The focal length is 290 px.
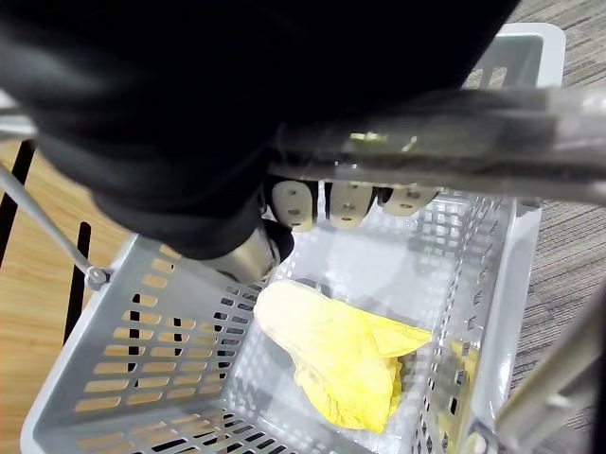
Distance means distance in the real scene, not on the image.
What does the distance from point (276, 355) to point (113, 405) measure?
0.562 ft

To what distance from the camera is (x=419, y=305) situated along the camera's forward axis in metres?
0.31

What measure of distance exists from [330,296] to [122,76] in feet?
1.09

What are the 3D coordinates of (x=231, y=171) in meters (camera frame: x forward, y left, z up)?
(0.061, 0.014, 0.014)

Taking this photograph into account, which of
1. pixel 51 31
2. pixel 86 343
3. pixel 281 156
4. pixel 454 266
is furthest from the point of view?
pixel 454 266

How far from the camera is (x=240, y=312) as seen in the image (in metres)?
0.35

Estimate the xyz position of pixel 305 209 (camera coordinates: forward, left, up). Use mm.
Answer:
(94, -3, 9)

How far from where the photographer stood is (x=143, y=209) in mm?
63

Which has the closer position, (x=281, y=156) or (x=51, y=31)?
(x=51, y=31)

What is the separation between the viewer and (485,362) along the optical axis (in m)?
0.11

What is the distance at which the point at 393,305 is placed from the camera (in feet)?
1.06

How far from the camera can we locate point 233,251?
0.270 ft

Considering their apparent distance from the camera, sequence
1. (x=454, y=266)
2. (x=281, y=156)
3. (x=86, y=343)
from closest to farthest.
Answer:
(x=281, y=156)
(x=86, y=343)
(x=454, y=266)

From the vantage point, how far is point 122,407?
25.2 cm

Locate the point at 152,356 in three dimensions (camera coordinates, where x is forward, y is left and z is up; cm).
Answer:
(26.9, 13.4, -11.2)

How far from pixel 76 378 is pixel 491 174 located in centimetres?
28.9

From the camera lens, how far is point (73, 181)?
5.9 centimetres

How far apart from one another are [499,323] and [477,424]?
0.04 meters

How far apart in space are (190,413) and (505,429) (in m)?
0.30

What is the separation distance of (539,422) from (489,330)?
40mm

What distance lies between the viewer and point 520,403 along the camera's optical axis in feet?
0.27

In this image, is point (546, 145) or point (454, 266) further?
point (454, 266)

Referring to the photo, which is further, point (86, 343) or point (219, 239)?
point (86, 343)
